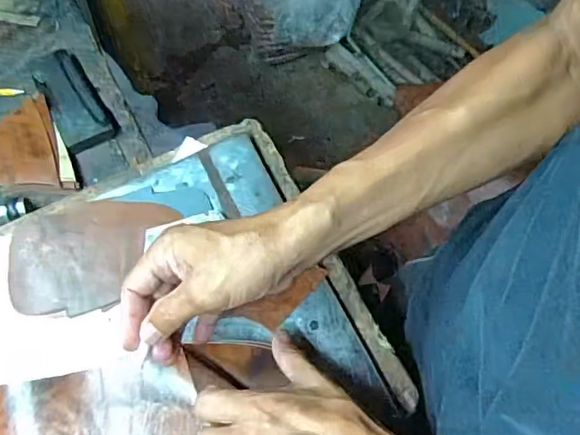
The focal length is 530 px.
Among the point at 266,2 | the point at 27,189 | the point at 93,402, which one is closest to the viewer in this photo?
the point at 93,402

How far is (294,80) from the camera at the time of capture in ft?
5.761

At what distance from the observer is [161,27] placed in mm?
1796

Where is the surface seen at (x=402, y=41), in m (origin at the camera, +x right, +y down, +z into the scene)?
(0.350, -0.550, 1.678)

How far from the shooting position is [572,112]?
1.170 ft

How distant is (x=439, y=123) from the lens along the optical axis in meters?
0.345

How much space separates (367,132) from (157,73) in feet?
2.283

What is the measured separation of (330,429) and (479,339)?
105 millimetres

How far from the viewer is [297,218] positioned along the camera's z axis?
1.096ft

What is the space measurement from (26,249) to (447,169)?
0.374 metres

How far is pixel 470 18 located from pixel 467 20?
0.034 ft

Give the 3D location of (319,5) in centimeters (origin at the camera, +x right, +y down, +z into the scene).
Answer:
(8.9, -63.0, 159.1)

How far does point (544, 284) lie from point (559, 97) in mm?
145

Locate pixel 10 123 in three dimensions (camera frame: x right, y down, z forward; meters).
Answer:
(-0.301, -0.101, 0.567)

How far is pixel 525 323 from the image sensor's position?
276mm

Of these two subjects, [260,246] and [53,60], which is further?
[53,60]

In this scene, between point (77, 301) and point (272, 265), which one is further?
point (77, 301)

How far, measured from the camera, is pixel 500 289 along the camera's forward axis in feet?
1.014

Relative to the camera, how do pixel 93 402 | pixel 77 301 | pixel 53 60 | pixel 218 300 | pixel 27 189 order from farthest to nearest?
pixel 53 60
pixel 27 189
pixel 77 301
pixel 93 402
pixel 218 300

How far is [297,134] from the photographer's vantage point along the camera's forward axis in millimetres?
1677

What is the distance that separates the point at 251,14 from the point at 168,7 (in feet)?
1.327

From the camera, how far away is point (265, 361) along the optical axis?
0.423m

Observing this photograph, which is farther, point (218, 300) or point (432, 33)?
point (432, 33)
